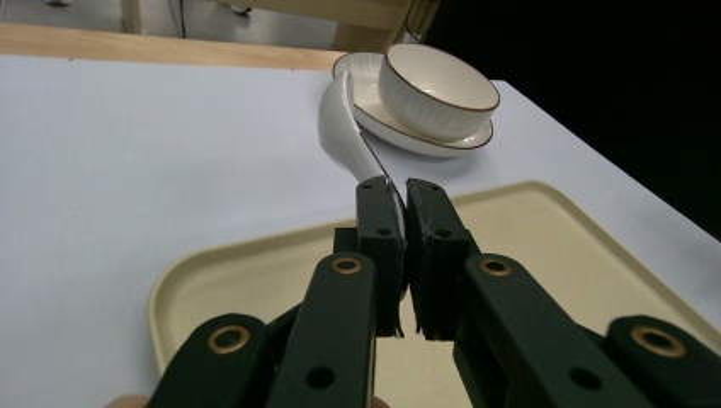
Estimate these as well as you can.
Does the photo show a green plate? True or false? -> false
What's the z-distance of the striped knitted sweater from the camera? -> I can't spot any striped knitted sweater.
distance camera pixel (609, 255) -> Depth: 0.345 m.
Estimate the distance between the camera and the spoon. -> Around 0.154 m.
